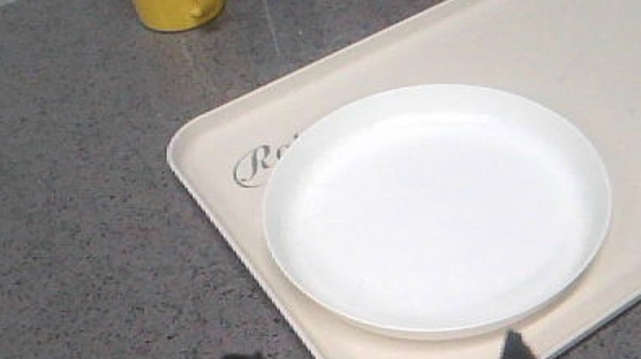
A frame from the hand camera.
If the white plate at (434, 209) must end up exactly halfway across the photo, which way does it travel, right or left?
left
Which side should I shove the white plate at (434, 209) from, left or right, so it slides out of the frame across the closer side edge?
left
